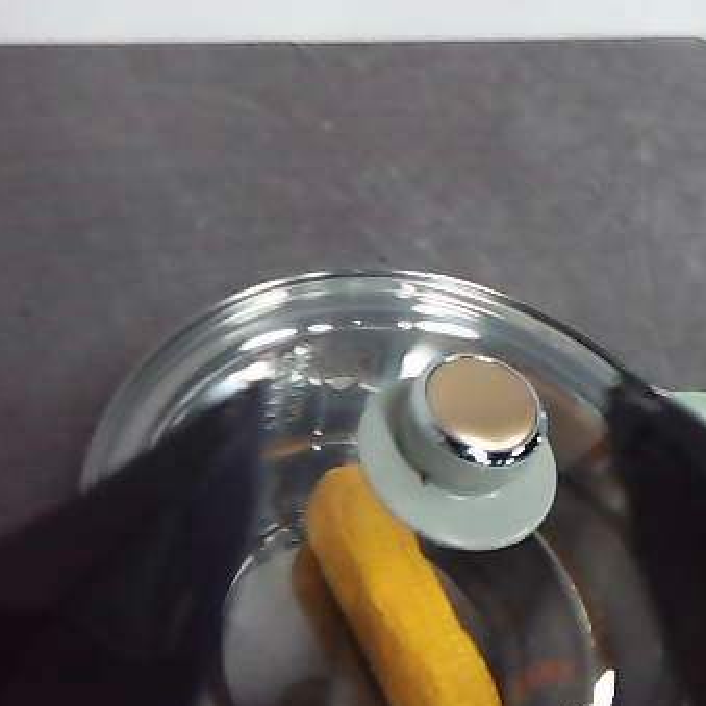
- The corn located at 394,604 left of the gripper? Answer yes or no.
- yes
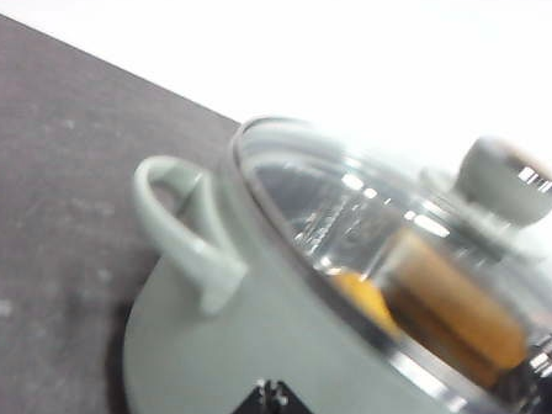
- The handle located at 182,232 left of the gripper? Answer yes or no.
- yes
